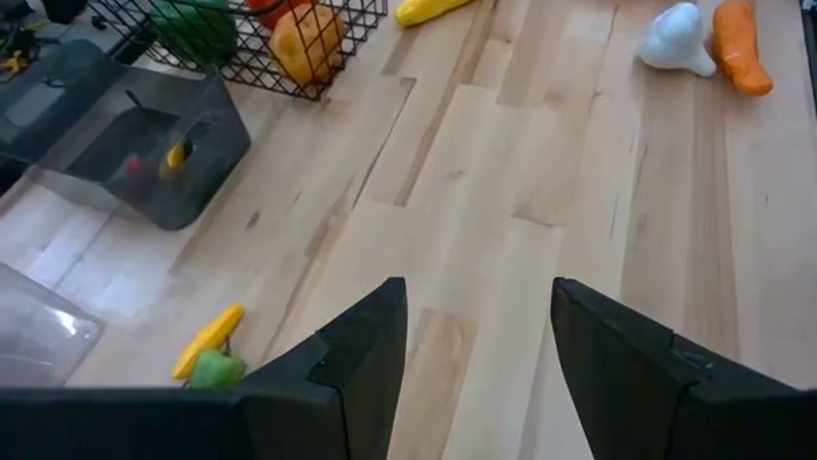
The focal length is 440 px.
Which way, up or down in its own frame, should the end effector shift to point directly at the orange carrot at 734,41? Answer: up
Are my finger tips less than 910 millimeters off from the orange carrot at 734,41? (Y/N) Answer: Y
